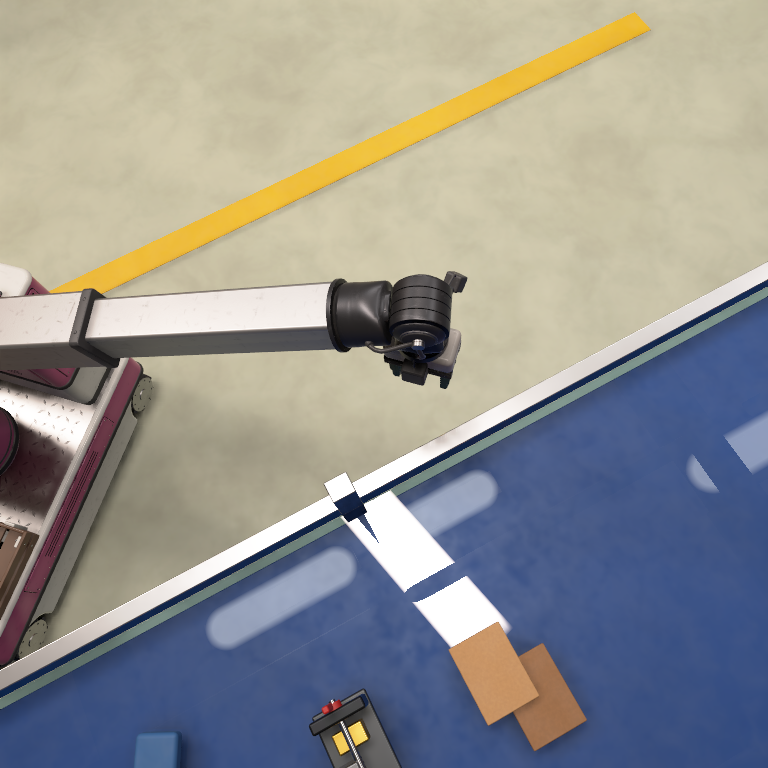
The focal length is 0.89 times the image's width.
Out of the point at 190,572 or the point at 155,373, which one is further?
the point at 155,373

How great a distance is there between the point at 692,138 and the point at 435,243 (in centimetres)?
93.9

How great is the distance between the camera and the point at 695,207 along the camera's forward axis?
7.251ft

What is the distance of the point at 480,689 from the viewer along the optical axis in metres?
1.02

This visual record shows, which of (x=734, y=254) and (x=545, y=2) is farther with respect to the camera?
(x=545, y=2)

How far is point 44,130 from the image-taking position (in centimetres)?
251.7

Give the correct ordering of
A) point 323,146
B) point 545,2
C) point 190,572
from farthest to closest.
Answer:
1. point 545,2
2. point 323,146
3. point 190,572

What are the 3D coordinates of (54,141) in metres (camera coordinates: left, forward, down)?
(1.192, 2.496, -0.877)

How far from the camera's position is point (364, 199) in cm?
231.2

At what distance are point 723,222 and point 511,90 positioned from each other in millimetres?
847

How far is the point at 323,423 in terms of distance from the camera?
2048 millimetres

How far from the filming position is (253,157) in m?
2.41

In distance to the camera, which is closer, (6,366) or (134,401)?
(6,366)

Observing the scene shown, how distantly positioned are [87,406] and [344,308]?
50.67 inches

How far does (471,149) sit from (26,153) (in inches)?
62.70

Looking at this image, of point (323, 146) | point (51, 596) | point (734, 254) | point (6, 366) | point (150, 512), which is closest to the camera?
point (6, 366)

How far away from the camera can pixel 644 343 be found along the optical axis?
1.18 metres

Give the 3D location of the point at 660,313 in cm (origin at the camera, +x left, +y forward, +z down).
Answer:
(-83.9, 209.2, -21.4)

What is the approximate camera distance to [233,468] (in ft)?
6.63

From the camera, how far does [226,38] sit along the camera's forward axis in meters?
2.61

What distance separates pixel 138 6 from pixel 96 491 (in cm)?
194.5

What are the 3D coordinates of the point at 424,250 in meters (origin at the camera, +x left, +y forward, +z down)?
(-0.131, 2.228, -0.431)

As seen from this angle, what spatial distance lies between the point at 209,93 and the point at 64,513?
5.207 feet
